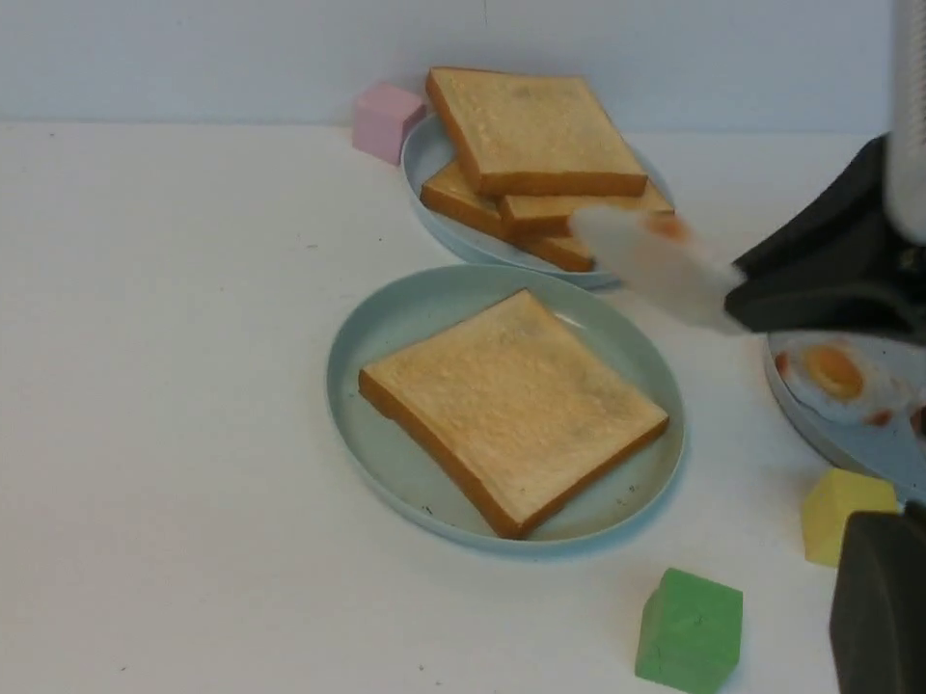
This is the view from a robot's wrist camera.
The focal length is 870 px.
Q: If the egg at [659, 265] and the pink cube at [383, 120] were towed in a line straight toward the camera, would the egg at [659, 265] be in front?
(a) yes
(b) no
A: (a) yes
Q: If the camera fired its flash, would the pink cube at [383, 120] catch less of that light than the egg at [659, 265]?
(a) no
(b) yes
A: (b) yes
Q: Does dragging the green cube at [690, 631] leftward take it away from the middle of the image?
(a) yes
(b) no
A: (b) no
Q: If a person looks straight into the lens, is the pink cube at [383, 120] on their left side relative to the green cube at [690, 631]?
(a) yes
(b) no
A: (b) no
